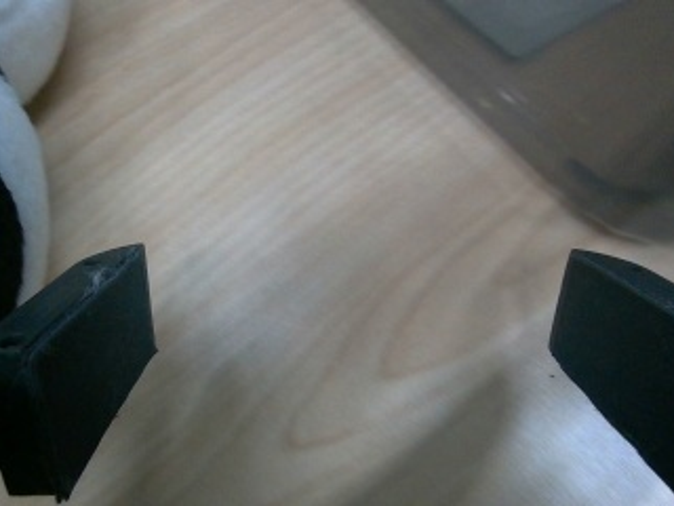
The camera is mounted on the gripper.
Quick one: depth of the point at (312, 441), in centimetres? About 10.9 centimetres.
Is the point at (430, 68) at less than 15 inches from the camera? Yes.
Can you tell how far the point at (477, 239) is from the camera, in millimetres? About 130 millimetres.
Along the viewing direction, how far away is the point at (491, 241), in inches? About 5.1 inches.
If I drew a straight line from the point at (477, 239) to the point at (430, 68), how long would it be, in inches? About 2.6 inches.
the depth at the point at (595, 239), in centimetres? About 12.9 centimetres.
